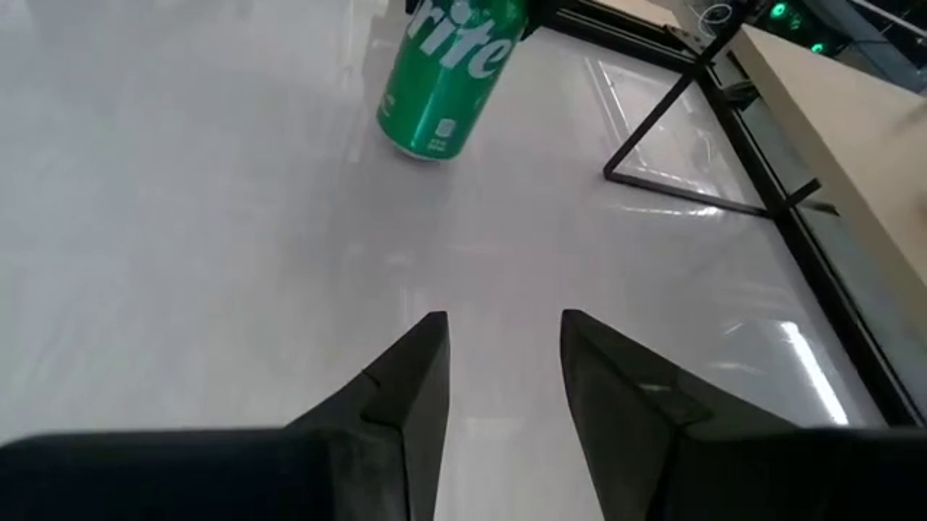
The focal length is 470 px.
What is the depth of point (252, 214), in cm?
26.8
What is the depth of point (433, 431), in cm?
8.0
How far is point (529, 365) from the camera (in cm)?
27.6
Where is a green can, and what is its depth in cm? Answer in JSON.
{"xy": [465, 31], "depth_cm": 25.8}
